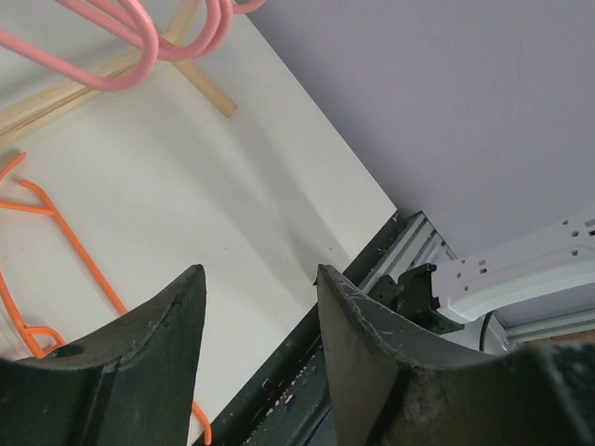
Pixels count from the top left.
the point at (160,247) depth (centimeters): 46.2
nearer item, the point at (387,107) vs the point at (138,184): point at (138,184)
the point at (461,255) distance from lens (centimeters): 83.2
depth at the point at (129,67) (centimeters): 53.1
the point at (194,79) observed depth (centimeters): 60.1
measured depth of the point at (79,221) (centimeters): 41.8
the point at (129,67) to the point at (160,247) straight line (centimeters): 26.2
